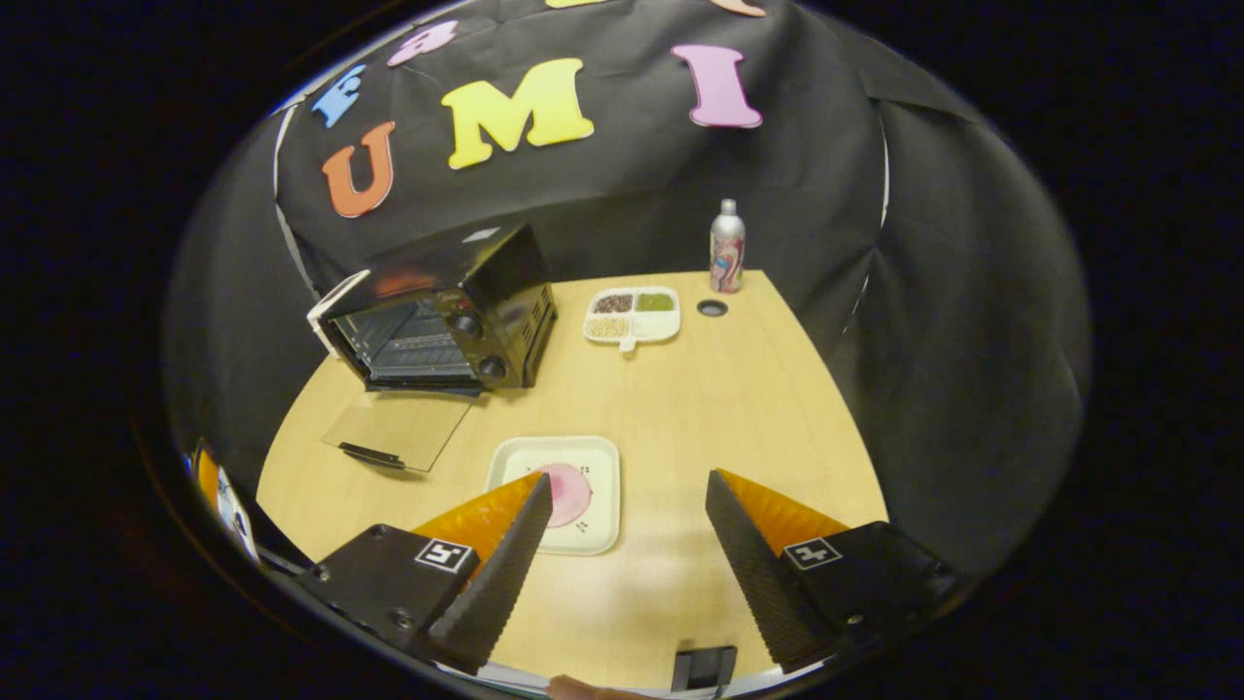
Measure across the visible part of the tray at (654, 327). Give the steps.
Real size ≈ 15.4 cm
Edges: (585, 321), (680, 317)
Size in pixels = √((680 - 585)² + (321 - 317)²) = 95 px
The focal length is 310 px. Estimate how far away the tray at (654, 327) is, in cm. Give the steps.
Depth = focal length · real size / size in pixels = 310 · 15.4 / 95 = 50.3 cm
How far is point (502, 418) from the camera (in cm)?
38.3
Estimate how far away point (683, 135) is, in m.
0.475
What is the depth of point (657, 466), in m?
0.307
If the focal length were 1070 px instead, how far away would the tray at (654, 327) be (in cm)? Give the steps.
Depth = focal length · real size / size in pixels = 1070 · 15.4 / 95 = 173.5 cm
